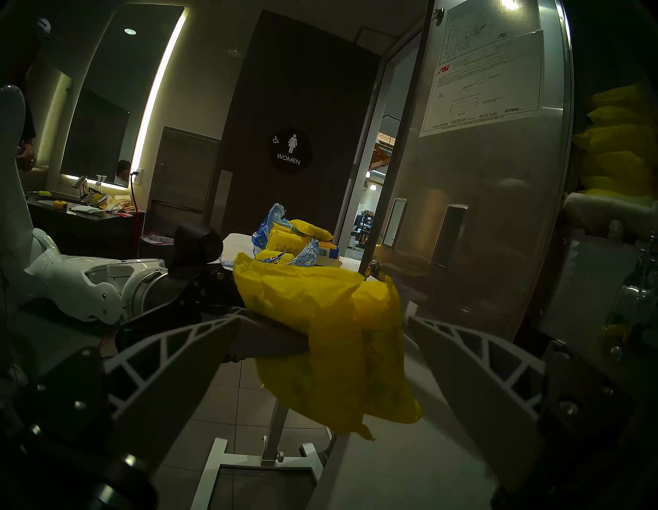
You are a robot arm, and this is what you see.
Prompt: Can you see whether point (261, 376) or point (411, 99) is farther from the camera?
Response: point (411, 99)

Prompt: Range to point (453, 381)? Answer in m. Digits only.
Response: 0.075

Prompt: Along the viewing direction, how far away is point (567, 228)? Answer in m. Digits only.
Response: 0.193

